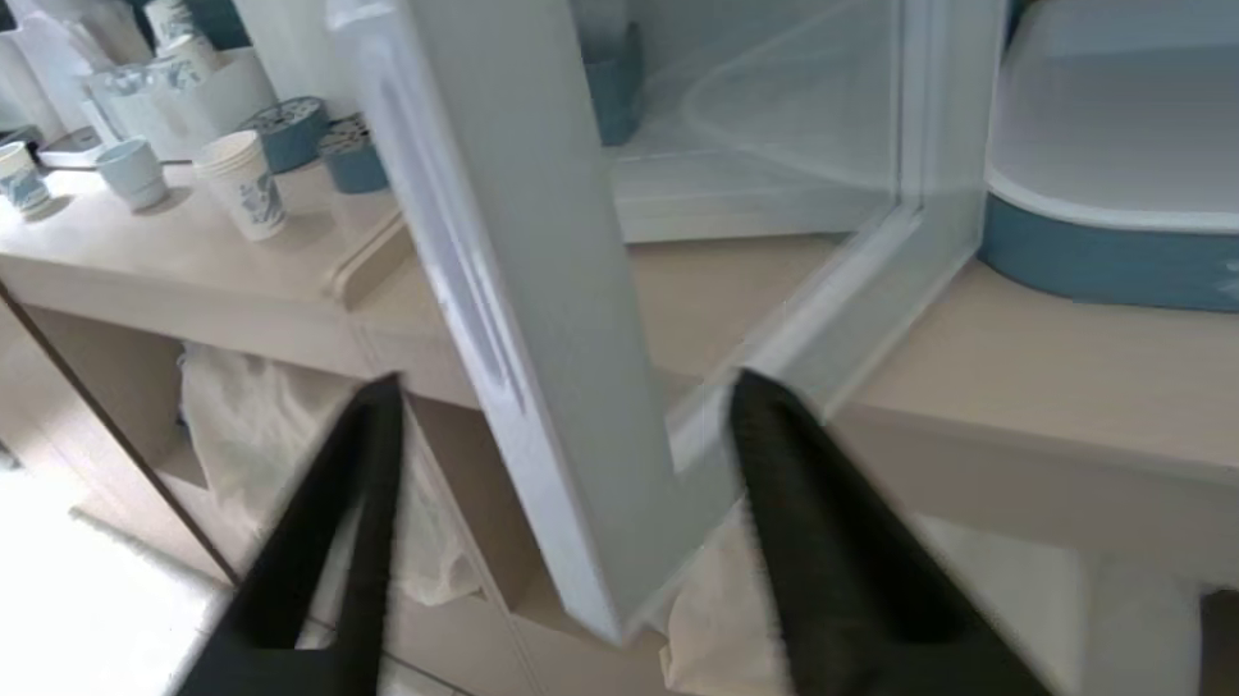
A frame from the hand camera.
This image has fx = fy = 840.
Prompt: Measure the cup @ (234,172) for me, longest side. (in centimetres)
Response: ~11.3cm

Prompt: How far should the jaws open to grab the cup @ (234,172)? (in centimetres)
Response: ~6.6cm

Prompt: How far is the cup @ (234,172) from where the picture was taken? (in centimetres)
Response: ~87.3cm

